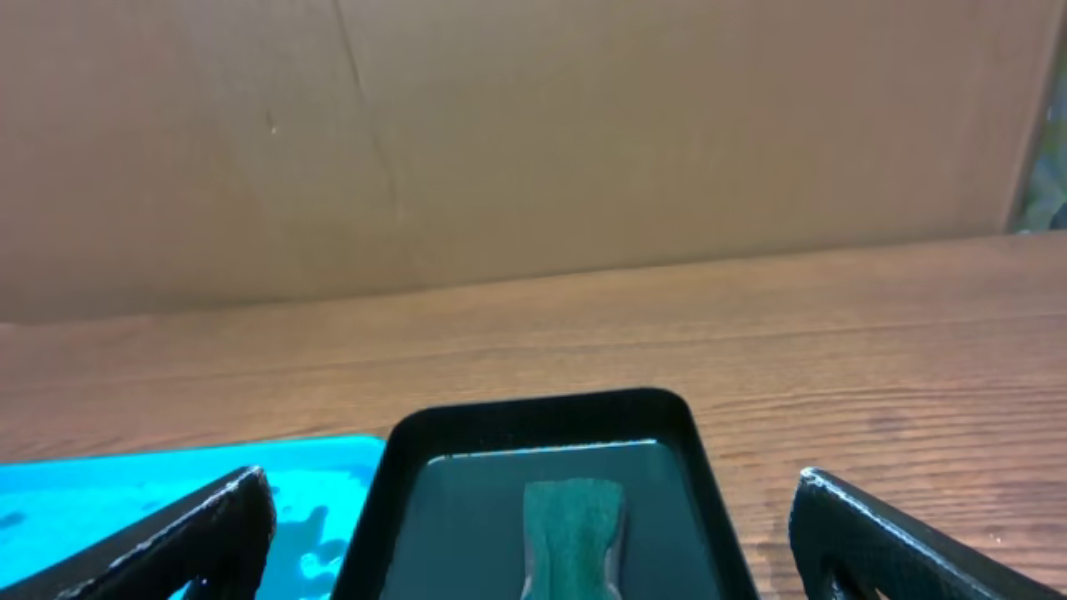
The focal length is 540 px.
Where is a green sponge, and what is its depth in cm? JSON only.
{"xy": [572, 509], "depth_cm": 28.7}
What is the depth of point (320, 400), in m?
0.465
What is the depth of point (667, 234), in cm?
60.2
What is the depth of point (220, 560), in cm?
8.1
